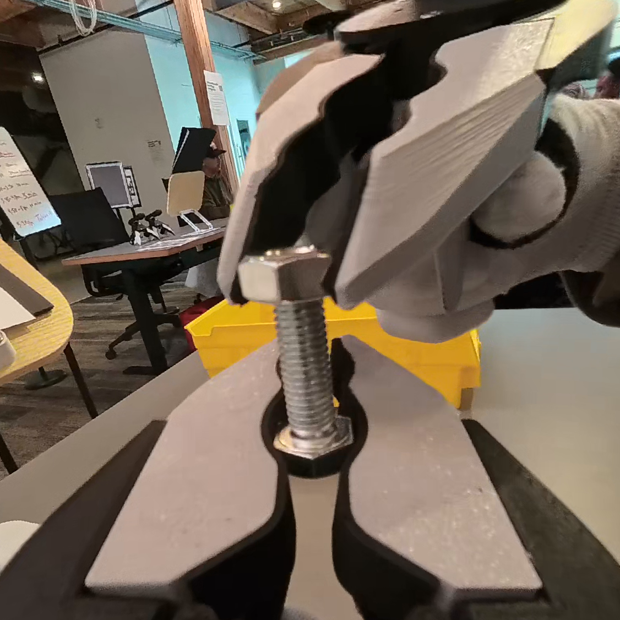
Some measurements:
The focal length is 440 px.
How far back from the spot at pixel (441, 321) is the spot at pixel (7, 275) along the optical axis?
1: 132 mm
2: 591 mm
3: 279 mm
1
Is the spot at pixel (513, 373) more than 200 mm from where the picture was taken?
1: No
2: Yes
2
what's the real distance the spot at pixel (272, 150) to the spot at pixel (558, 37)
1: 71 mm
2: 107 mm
1
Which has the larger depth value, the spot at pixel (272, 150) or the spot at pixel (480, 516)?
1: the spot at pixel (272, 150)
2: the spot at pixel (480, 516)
1
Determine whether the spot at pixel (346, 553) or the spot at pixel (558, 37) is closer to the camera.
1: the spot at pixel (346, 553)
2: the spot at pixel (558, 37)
1
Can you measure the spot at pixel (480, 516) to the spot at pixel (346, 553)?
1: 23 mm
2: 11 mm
1
